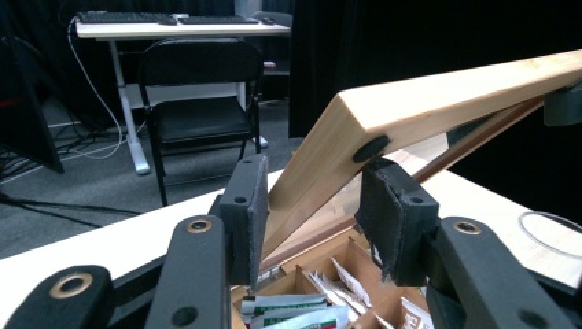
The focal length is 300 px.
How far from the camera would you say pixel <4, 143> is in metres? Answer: 1.51 m.
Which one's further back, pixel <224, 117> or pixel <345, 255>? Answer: Pixel <224, 117>.
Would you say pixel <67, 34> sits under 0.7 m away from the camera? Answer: Nope.
